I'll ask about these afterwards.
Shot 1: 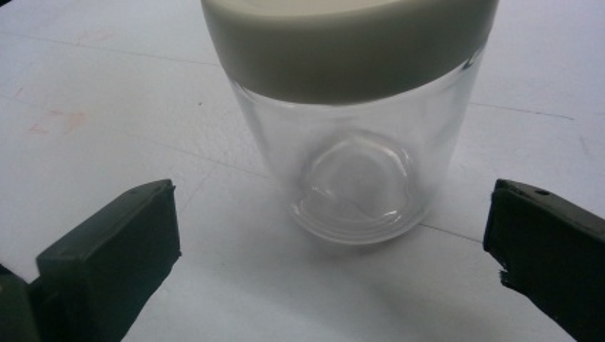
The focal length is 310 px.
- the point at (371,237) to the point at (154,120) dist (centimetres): 18.7
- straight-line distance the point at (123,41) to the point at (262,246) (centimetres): 30.5
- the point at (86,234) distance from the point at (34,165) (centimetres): 23.7
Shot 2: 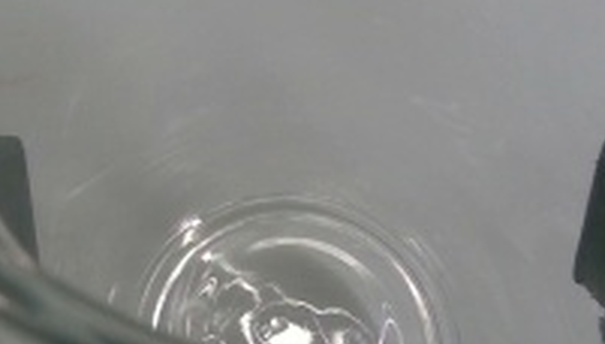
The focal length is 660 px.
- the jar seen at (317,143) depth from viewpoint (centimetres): 21.5
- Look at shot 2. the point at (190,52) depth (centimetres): 22.7
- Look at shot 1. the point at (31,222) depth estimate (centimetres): 20.0
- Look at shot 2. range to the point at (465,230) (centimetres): 20.4
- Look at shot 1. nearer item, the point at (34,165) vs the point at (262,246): point at (262,246)
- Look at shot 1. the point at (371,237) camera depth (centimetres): 15.0
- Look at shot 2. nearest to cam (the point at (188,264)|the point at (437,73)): point at (188,264)
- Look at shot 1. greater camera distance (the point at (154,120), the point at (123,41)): point at (123,41)
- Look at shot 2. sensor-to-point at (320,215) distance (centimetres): 20.1
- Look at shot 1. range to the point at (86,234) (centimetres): 6.0
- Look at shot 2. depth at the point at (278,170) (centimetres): 20.9
